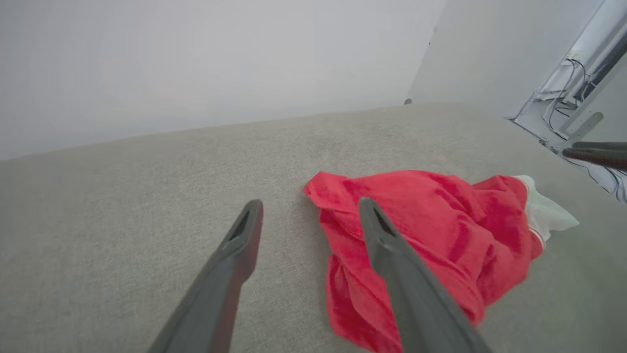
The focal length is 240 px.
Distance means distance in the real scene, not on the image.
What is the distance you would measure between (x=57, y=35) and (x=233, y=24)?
264 mm

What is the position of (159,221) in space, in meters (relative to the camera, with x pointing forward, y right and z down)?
(0.251, -0.162, 0.056)

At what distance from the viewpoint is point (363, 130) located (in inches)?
17.45

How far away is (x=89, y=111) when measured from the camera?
16.19 inches

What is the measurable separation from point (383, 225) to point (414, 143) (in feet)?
1.258

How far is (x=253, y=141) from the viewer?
0.379 m

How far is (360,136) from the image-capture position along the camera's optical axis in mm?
423

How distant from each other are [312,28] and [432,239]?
481 mm

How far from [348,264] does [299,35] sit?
47.4 cm

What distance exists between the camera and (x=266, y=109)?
574 mm

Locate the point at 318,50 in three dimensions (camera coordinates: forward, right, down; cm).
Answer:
(54.5, 1.3, -26.8)

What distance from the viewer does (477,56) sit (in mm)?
887

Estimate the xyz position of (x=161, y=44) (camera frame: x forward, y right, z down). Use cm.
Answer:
(40.1, -25.9, -21.2)

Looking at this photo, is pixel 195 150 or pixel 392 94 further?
pixel 392 94

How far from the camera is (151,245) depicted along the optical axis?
0.230m

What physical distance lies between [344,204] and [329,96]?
0.456 m

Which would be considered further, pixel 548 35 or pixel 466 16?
pixel 548 35

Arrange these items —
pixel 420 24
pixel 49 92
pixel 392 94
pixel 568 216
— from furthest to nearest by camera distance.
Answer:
pixel 392 94 → pixel 420 24 → pixel 49 92 → pixel 568 216

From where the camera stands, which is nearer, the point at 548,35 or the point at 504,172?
the point at 504,172

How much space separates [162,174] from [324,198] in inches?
8.30

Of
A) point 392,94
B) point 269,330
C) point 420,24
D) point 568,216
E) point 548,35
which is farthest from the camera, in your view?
point 548,35

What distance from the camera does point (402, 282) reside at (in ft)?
0.213

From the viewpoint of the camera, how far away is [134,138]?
1.170 ft
